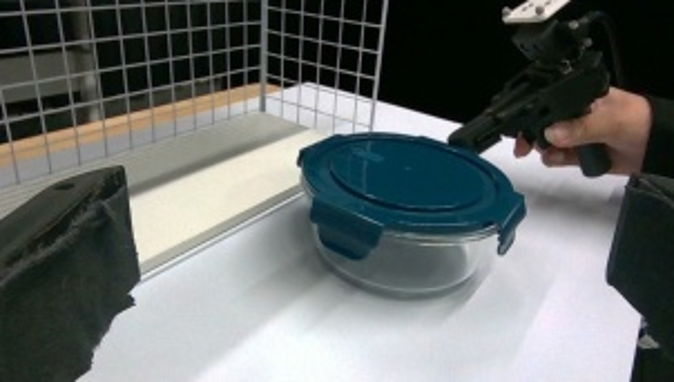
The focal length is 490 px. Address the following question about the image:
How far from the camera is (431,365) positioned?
0.278 meters

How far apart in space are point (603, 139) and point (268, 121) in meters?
0.341

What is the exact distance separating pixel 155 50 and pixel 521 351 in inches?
18.47

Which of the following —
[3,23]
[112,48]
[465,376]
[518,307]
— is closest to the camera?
[465,376]

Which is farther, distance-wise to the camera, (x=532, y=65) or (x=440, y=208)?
(x=532, y=65)

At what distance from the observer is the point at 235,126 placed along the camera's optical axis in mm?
535

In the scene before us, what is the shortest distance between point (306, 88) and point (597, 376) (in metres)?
0.560

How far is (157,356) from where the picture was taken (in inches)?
10.37

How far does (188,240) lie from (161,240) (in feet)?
0.059

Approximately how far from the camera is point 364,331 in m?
0.296

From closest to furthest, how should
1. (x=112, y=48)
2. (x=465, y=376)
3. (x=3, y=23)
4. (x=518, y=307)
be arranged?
(x=465, y=376)
(x=518, y=307)
(x=3, y=23)
(x=112, y=48)

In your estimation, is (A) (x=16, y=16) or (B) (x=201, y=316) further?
(A) (x=16, y=16)

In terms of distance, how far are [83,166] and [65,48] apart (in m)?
0.115

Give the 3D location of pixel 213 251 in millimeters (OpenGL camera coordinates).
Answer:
(-90, -44, -353)

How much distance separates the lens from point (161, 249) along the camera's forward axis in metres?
0.326

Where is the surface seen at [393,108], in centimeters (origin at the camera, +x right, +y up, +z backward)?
(8.1, 11.8, -69.0)

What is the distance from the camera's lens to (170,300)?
0.303 m

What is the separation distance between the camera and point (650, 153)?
1.322 ft

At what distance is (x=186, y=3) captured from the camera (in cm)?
51.5

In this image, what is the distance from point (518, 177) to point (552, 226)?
3.91 inches

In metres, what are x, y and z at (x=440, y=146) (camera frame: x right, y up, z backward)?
(0.083, 0.036, -0.391)

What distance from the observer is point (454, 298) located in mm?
333

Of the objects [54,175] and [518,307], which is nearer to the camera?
[518,307]
